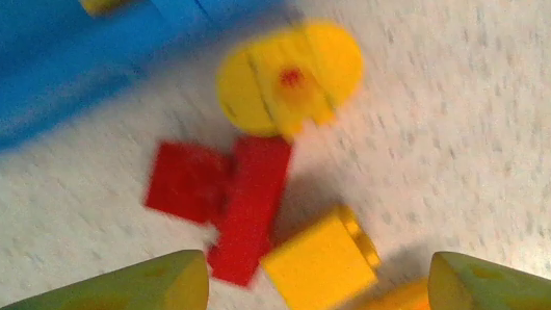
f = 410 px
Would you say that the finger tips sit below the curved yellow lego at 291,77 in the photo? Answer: Yep.
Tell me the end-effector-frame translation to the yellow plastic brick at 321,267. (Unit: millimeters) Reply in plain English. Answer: You'd move 2 mm right, 56 mm down and 55 mm forward.
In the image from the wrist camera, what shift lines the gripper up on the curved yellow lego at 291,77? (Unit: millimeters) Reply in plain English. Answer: 11 mm left and 14 mm up.
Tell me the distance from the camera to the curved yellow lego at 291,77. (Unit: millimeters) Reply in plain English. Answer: 168 mm.
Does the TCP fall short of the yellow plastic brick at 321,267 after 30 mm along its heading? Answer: yep
